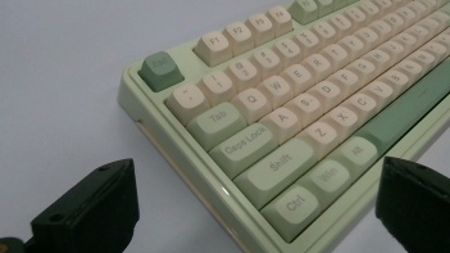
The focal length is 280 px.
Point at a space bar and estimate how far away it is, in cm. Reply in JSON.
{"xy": [385, 129], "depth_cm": 15.1}
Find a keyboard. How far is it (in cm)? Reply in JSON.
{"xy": [319, 87], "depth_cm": 16.3}
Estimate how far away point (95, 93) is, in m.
0.189
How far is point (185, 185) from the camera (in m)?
0.154
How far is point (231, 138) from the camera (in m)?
0.137
